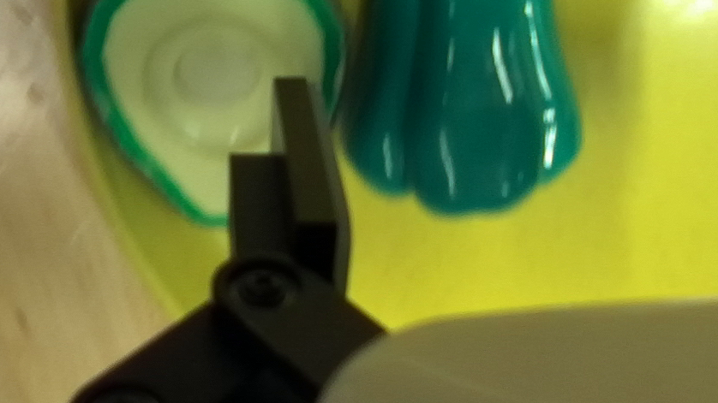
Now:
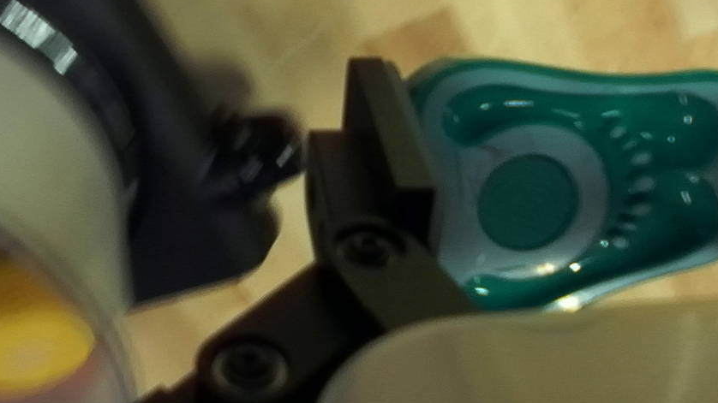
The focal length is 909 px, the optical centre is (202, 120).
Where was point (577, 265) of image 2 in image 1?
moved
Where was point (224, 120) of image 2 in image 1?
out of view
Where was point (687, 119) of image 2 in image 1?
moved
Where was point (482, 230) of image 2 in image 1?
moved
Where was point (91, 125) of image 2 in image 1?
out of view
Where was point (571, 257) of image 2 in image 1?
moved
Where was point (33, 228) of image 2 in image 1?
out of view
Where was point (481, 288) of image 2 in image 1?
moved
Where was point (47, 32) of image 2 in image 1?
out of view
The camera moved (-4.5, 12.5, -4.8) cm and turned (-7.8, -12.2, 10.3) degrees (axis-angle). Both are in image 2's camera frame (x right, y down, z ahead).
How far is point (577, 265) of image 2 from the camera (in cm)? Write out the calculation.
In image 1: it moved, so can't triangulate
Depth ≈ 14.7 cm
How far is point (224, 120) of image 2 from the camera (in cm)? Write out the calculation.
In image 1: out of view, so can't triangulate
Depth ≈ 31.9 cm
